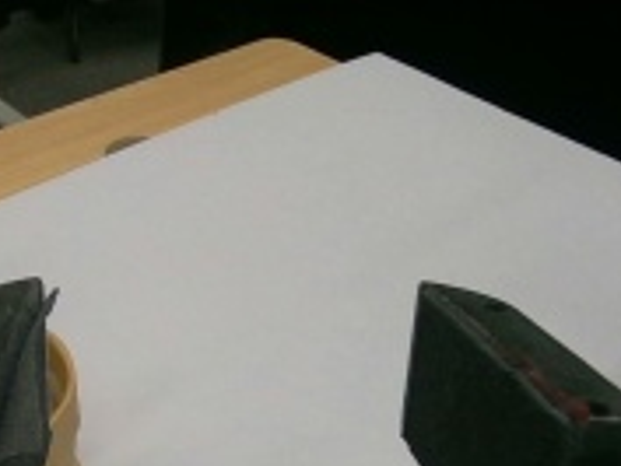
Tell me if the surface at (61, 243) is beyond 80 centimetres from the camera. No.
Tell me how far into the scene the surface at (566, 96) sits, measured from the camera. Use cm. Roughly 101.9 centimetres.
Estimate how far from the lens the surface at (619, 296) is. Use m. Roughly 0.464 metres.
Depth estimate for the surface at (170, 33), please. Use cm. Roughly 161.3 centimetres.
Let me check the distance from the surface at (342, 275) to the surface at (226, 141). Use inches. Roughly 5.7 inches.
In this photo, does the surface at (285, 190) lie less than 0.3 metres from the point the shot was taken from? No.
